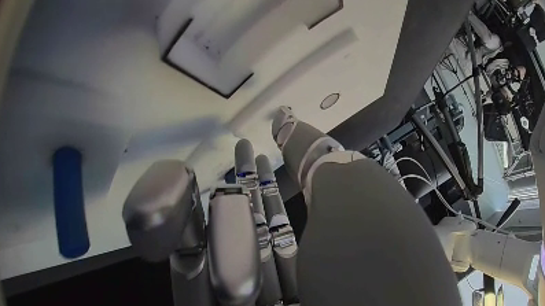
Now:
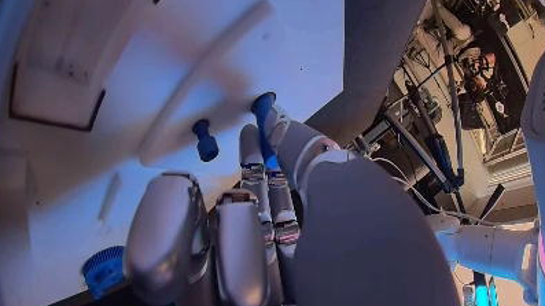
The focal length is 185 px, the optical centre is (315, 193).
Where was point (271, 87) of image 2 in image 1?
[339, 88]
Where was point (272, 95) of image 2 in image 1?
[337, 95]
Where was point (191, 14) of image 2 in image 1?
[305, 30]
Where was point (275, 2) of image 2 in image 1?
[356, 29]
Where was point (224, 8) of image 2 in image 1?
[326, 30]
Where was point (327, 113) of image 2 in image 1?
[365, 113]
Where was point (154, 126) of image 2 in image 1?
[251, 105]
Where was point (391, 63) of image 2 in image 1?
[425, 74]
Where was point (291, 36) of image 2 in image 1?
[359, 53]
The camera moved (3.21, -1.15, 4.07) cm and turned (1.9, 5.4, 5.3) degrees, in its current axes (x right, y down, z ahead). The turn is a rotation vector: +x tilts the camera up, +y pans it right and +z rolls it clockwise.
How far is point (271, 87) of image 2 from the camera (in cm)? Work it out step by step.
Match in image 1: (339, 88)
Lens distortion: too large to triangulate
Estimated depth: about 13.3 cm
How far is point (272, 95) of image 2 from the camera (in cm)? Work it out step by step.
Match in image 1: (337, 95)
Lens distortion: too large to triangulate
Estimated depth: about 13.5 cm
